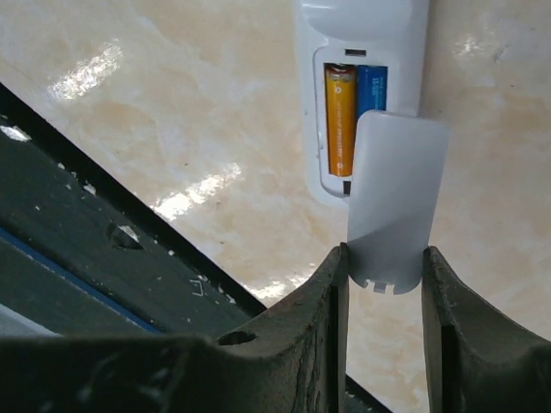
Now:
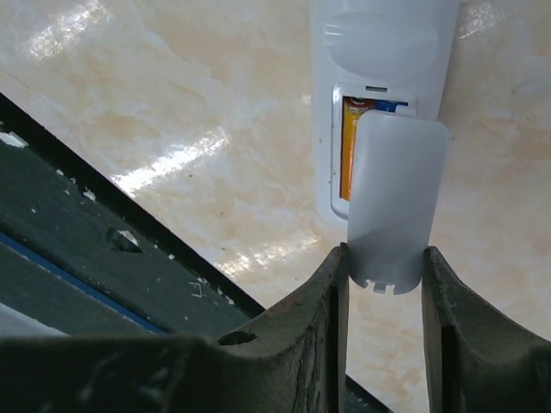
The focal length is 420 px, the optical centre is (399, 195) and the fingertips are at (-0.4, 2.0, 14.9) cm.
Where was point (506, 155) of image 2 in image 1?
[494, 126]
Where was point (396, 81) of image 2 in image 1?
[375, 43]
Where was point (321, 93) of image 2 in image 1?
[303, 62]
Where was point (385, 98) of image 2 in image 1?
[365, 63]
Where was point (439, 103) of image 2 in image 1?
[420, 68]
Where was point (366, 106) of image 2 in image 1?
[347, 73]
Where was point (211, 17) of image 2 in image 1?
out of view
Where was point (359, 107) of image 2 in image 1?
[340, 74]
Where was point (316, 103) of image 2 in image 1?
[301, 78]
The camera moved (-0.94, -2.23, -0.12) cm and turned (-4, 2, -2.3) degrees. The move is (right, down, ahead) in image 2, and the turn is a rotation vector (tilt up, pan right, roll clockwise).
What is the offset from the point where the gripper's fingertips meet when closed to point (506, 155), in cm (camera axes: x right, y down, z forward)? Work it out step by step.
Match in image 1: (494, 126)
Lens distortion: small
Corrected for the turn = (494, 126) rotated by (4, -2, 2.3) degrees = (483, 100)
Shift in y = 100 − 155 = -55 px
Pixels from centre = 100 − 195 = -95 px
Depth = (focal length × move down − pixels from centre × move ahead) ÷ shift = (420 × (-2.23) − (-95) × (-0.12)) ÷ (-55) = (-936.6 − 11.4) ÷ (-55) = -948 ÷ (-55) = 17.2 cm
Right of the camera = (x − centre x) × depth ÷ focal length = (506 − 399) × 17.2 ÷ 420 = 4.4 cm
Down from the camera = (y − centre y) × depth ÷ focal length = (155 − 195) × 17.2 ÷ 420 = -1.6 cm
From the fingertips = (right, down, depth) − fingertips = (4.4, -1.6, 17.2) − (-0.4, 2.0, 14.9) = (4.8, -3.6, 2.3) cm
Between the fingers? no
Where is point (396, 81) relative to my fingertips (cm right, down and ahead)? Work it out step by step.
Match in image 1: (375, 43)
Lens distortion: small
Corrected for the turn = (375, 43) rotated by (4, -2, 2.3) degrees = (366, 7)
Shift in y = 7 − 81 = -74 px
Pixels from centre = 7 − 195 = -188 px
Depth = (focal length × move down − pixels from centre × move ahead) ÷ shift = (420 × (-2.23) − (-188) × (-0.12)) ÷ (-74) = (-936.6 − 22.56) ÷ (-74) = -959.16 ÷ (-74) = 13.0 cm
Right of the camera = (x − centre x) × depth ÷ focal length = (396 − 399) × 13.0 ÷ 420 = -0.1 cm
Down from the camera = (y − centre y) × depth ÷ focal length = (81 − 195) × 13.0 ÷ 420 = -3.5 cm
From the fingertips = (right, down, depth) − fingertips = (-0.1, -3.5, 13.0) − (-0.4, 2.0, 14.9) = (0.3, -5.5, -1.9) cm
Between the fingers? no
